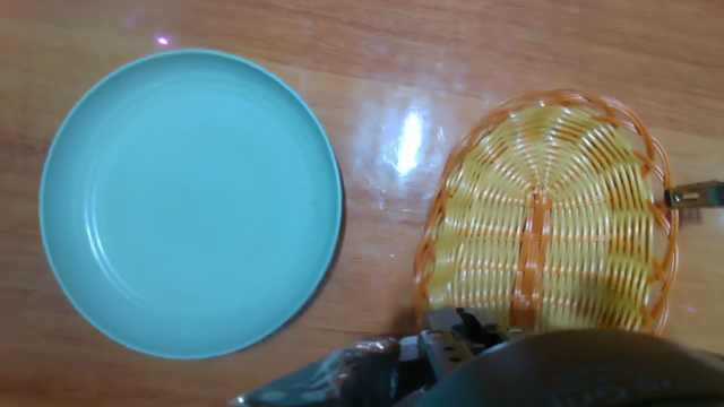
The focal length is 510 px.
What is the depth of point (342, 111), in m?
0.355
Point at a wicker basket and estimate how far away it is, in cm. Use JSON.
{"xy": [536, 254], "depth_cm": 33.4}
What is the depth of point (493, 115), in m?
0.312
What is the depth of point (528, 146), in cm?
33.3
